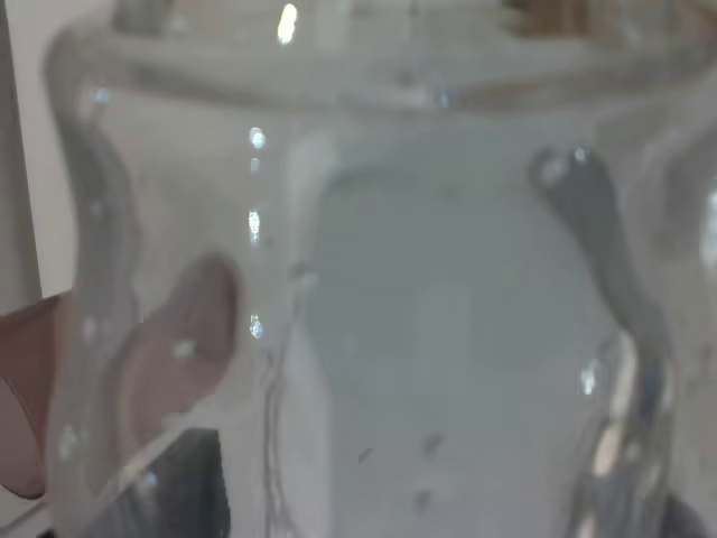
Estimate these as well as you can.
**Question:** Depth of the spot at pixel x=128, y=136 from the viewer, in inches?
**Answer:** 9.8

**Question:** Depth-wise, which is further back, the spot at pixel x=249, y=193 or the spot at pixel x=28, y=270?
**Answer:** spot at pixel x=28, y=270

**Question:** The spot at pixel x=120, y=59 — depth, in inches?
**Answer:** 9.7

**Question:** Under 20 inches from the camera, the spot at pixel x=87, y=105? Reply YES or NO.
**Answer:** YES

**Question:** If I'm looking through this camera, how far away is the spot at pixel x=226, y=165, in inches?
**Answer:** 9.4

